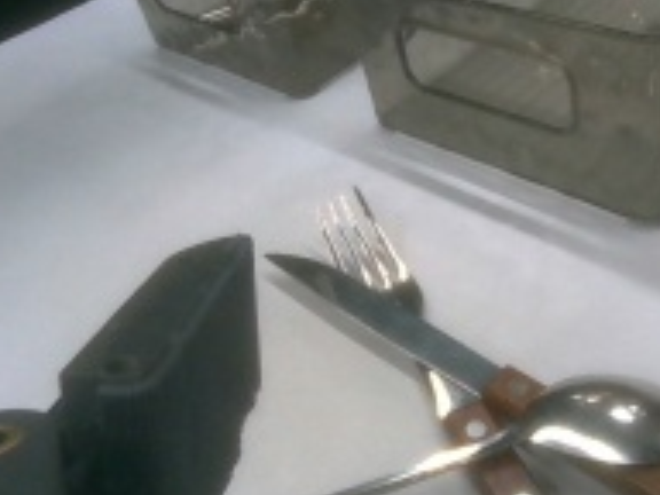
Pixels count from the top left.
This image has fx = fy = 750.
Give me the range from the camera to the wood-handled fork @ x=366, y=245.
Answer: 28.9cm.
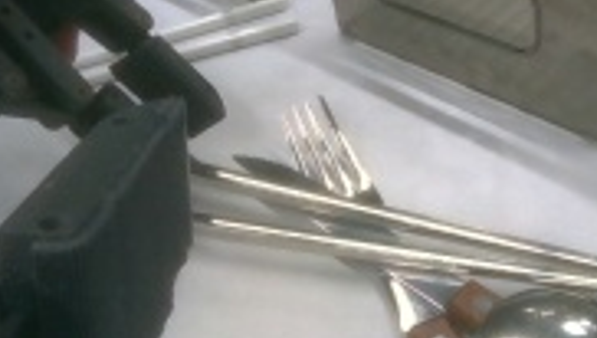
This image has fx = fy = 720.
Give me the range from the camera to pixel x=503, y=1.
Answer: 31.5cm.
